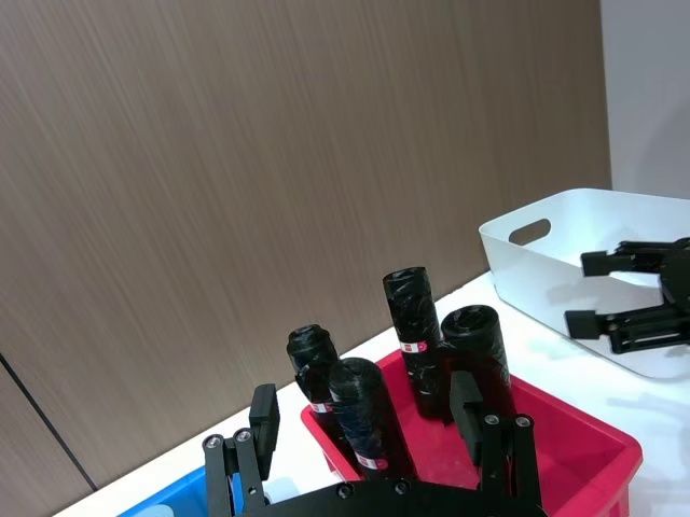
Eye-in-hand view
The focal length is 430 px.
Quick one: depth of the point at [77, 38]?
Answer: 429 mm.
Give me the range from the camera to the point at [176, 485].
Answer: 383 mm.
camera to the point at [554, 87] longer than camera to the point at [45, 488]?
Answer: Yes.
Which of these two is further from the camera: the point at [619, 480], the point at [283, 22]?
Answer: The point at [283, 22].
